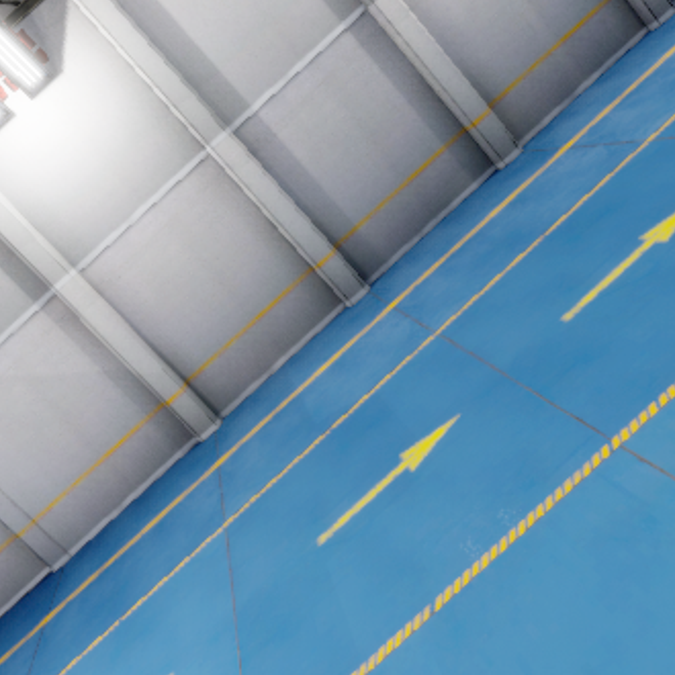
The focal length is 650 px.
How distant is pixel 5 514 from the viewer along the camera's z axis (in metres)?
12.5

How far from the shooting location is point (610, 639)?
4.66m

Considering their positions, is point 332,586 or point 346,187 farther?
point 346,187

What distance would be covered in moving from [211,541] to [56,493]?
16.2ft

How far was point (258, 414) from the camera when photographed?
39.0 ft

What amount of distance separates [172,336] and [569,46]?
9.54m

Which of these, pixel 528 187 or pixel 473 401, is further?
pixel 528 187

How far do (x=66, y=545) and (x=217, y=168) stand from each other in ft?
26.1

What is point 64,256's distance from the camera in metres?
11.6

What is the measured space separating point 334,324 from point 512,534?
24.0 ft

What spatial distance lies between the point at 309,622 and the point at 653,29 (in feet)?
41.1

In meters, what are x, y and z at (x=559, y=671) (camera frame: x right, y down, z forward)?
(1.36, 2.08, 4.72)

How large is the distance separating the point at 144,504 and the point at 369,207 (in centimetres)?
708

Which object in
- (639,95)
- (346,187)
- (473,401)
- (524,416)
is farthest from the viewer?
(346,187)

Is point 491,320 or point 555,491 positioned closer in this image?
point 555,491

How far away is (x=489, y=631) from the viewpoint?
529 cm

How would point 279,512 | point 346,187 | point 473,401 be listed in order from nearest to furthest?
point 473,401, point 279,512, point 346,187

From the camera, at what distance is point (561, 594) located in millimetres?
5126

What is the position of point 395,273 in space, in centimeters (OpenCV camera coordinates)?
(104, -128, 1257)

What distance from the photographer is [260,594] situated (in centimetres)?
761

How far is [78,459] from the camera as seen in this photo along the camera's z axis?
1257cm

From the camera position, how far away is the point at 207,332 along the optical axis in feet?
41.2

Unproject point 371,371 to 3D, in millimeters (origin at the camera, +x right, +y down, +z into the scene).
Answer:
(440, 444, 10024)
